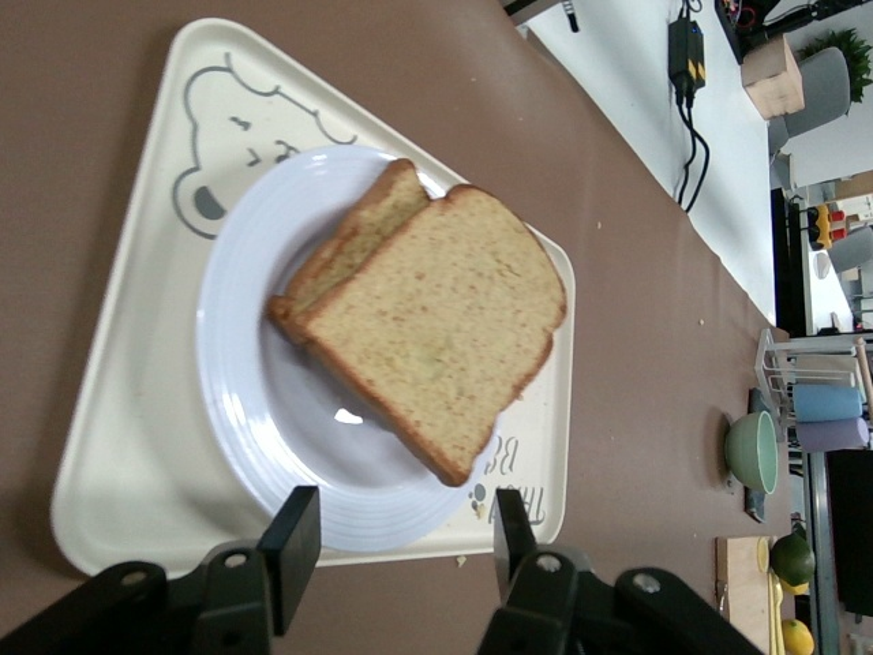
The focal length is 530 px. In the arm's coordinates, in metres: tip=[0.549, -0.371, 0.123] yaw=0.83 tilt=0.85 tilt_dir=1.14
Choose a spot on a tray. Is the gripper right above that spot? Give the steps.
Tray: pixel (146, 490)
Where the gripper would land: (249, 501)
Gap right in the image ~ -0.032 m
Gap up in the image ~ 0.006 m
Image right, in the arm's axes = (cos(yaw), sin(yaw)) = (cos(0.83), sin(0.83)) = (0.675, 0.738)
Image up, in the arm's axes = (-sin(yaw), cos(yaw)) = (-0.738, 0.675)
Move = gap right * image right + gap up * image up = -0.032 * (0.675, 0.738) + 0.006 * (-0.738, 0.675) = (-0.026, -0.020) m
Target = tip + move = (0.549, -0.371) + (-0.026, -0.020) = (0.523, -0.391) m
Length of the move = sqrt((-0.026)**2 + (-0.020)**2) = 0.033 m
Lined up (within 0.02 m)? 0.033 >= 0.02, so no
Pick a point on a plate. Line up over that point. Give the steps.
Plate: pixel (289, 426)
Where the gripper would land: (249, 501)
Gap right in the image ~ 0.029 m
Gap up in the image ~ 0.032 m
Image right, in the arm's axes = (cos(yaw), sin(yaw)) = (cos(0.83), sin(0.83)) = (0.675, 0.738)
Image up, in the arm's axes = (-sin(yaw), cos(yaw)) = (-0.738, 0.675)
Move = gap right * image right + gap up * image up = 0.029 * (0.675, 0.738) + 0.032 * (-0.738, 0.675) = (-0.004, 0.043) m
Target = tip + move = (0.549, -0.371) + (-0.004, 0.043) = (0.545, -0.328) m
Length of the move = sqrt((-0.004)**2 + 0.043**2) = 0.043 m
Lined up before moving (within 0.02 m)? 0.043 >= 0.02, so no
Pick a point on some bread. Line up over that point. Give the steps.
Bread: pixel (438, 330)
Where the gripper would land: (249, 501)
Gap right in the image ~ 0.081 m
Gap up in the image ~ 0.079 m
Image right, in the arm's axes = (cos(yaw), sin(yaw)) = (cos(0.83), sin(0.83)) = (0.675, 0.738)
Image up, in the arm's axes = (-sin(yaw), cos(yaw)) = (-0.738, 0.675)
Move = gap right * image right + gap up * image up = 0.081 * (0.675, 0.738) + 0.079 * (-0.738, 0.675) = (-0.004, 0.113) m
Target = tip + move = (0.549, -0.371) + (-0.004, 0.113) = (0.545, -0.258) m
Length of the move = sqrt((-0.004)**2 + 0.113**2) = 0.113 m
Lined up before moving (within 0.02 m)? 0.113 >= 0.02, so no
